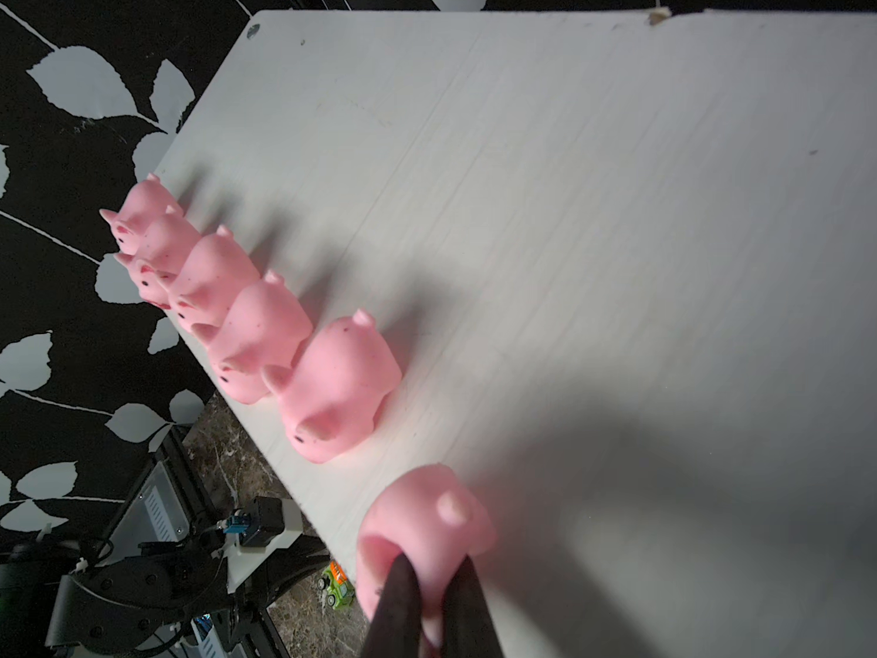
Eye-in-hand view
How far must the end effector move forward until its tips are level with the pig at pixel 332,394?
0.037m
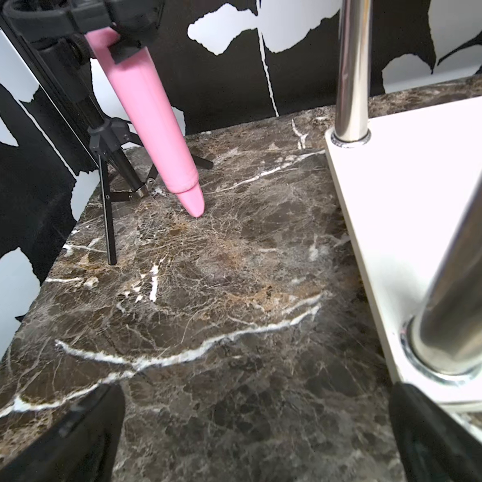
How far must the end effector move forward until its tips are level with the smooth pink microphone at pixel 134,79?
0.152m
